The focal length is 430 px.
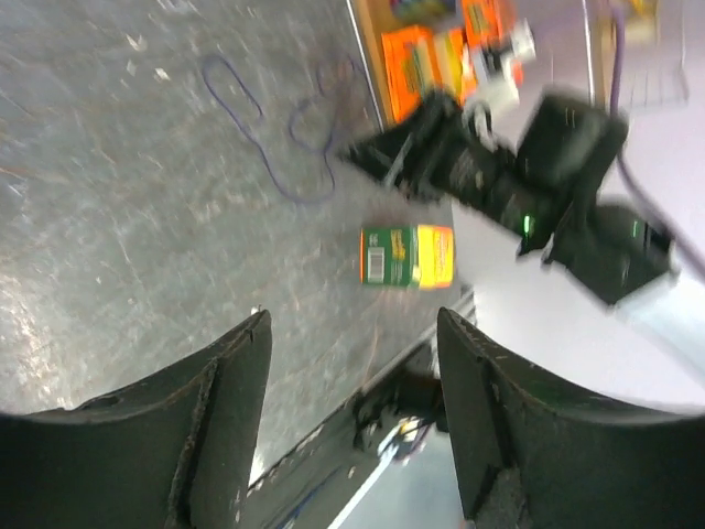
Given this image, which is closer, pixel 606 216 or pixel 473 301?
pixel 606 216

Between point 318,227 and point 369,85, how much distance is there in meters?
0.205

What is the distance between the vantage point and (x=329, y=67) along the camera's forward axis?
1.547ft

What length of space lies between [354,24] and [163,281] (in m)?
0.375

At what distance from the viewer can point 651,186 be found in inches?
24.25

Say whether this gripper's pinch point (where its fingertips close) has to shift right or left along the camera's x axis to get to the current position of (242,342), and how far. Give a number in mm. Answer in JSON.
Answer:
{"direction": "left", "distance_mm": 28}

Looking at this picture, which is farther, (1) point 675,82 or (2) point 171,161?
(1) point 675,82

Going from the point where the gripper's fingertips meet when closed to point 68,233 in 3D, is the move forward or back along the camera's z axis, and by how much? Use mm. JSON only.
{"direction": "forward", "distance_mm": 116}

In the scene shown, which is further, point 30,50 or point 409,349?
point 409,349

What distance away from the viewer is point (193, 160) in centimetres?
33.6

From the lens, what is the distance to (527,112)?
67.3 centimetres

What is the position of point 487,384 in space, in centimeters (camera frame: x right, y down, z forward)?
(2.7, 2.5, 9.1)

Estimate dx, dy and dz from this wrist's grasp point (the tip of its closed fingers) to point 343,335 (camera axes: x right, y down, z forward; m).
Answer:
(-0.016, 0.061, 0.348)

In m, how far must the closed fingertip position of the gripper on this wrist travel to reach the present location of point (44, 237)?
0.216

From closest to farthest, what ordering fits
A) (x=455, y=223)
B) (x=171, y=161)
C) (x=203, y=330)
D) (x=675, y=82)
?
(x=171, y=161), (x=203, y=330), (x=675, y=82), (x=455, y=223)

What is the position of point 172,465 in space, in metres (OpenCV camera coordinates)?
(-0.030, 0.032, 0.069)

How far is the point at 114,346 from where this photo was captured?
0.289m

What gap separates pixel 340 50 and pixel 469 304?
51.5cm

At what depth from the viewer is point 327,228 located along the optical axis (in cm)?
47.1

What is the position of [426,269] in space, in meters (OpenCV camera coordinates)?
(0.080, 0.005, 0.515)

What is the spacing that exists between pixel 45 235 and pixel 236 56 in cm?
21.3

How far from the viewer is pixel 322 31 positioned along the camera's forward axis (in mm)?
460

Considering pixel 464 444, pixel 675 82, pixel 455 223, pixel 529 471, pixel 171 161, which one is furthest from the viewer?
pixel 455 223

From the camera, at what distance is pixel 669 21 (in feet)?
1.778

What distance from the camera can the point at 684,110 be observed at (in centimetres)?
56.9

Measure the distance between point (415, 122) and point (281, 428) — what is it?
31.0 cm
